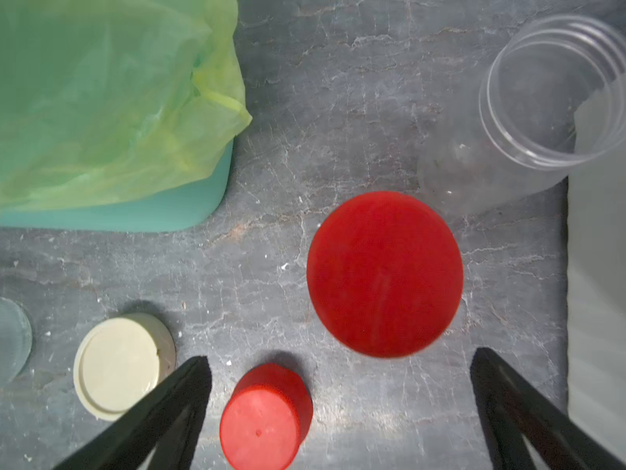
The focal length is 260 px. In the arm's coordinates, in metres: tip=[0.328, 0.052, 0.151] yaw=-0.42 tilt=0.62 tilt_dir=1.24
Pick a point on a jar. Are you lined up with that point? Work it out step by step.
Jar: at (501, 152)
Spot straight below the gripper: (346, 315)
Gap right in the picture ~ 0.077 m
Gap up in the picture ~ 0.089 m
Picture right, in the arm's axes = (cos(yaw), sin(yaw)) = (cos(-0.42), sin(-0.42)) = (0.913, -0.408)
Picture up, in the arm's axes = (-sin(yaw), cos(yaw)) = (0.408, 0.913)
Move = gap right * picture right + gap up * picture up = 0.077 * (0.913, -0.408) + 0.089 * (0.408, 0.913) = (0.107, 0.050) m
Goal = tip + move = (0.328, 0.052) + (0.107, 0.050) = (0.435, 0.102) m
Distance to move = sqrt(0.107**2 + 0.050**2) = 0.118 m
Lined up (within 0.02 m)? 0.118 >= 0.02, so no
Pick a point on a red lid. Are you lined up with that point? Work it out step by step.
Red lid: at (384, 260)
Spot straight below the gripper: (346, 315)
Gap right in the picture ~ 0.018 m
Gap up in the picture ~ 0.040 m
Picture right, in the arm's axes = (cos(yaw), sin(yaw)) = (cos(-0.42), sin(-0.42)) = (0.913, -0.408)
Picture up, in the arm's axes = (-sin(yaw), cos(yaw)) = (0.408, 0.913)
Move = gap right * picture right + gap up * picture up = 0.018 * (0.913, -0.408) + 0.040 * (0.408, 0.913) = (0.033, 0.029) m
Goal = tip + move = (0.328, 0.052) + (0.033, 0.029) = (0.361, 0.081) m
Distance to move = sqrt(0.033**2 + 0.029**2) = 0.044 m
Lined up (within 0.02 m)? 0.044 >= 0.02, so no
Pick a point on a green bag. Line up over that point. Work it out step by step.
Green bag: at (107, 113)
Spot straight below the gripper: (346, 315)
Gap right in the picture ~ -0.087 m
Gap up in the picture ~ 0.089 m
Picture right, in the arm's axes = (cos(yaw), sin(yaw)) = (cos(-0.42), sin(-0.42)) = (0.913, -0.408)
Picture up, in the arm's axes = (-sin(yaw), cos(yaw)) = (0.408, 0.913)
Move = gap right * picture right + gap up * picture up = -0.087 * (0.913, -0.408) + 0.089 * (0.408, 0.913) = (-0.043, 0.117) m
Goal = tip + move = (0.328, 0.052) + (-0.043, 0.117) = (0.285, 0.169) m
Distance to move = sqrt((-0.043)**2 + 0.117**2) = 0.125 m
Already lined up (within 0.02 m)? 0.125 >= 0.02, so no
